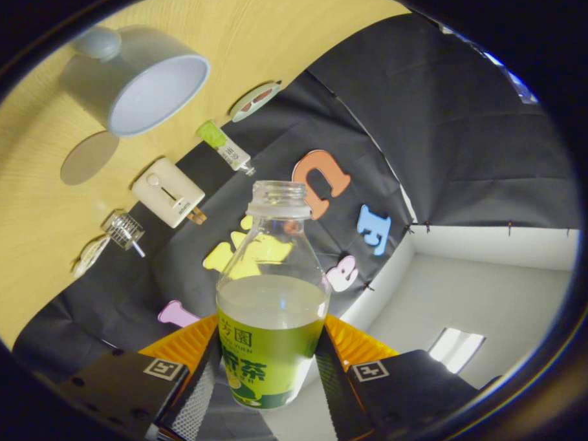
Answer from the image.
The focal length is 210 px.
The spot at pixel (438, 242) and the spot at pixel (121, 308): which one is nearer to the camera?
Answer: the spot at pixel (121, 308)
The spot at pixel (410, 329) and the spot at pixel (416, 120): which one is nearer to the camera?
Answer: the spot at pixel (416, 120)
The spot at pixel (158, 266) and the spot at pixel (344, 293): which one is nearer to the camera?
Answer: the spot at pixel (158, 266)
Find the depth of the spot at pixel (230, 196). Report lengths in cm.
Answer: approx. 79.4 centimetres
What distance separates the spot at pixel (438, 242) from the spot at pixel (416, 120)? Report lengths in cm.
Answer: approx. 131.4 centimetres
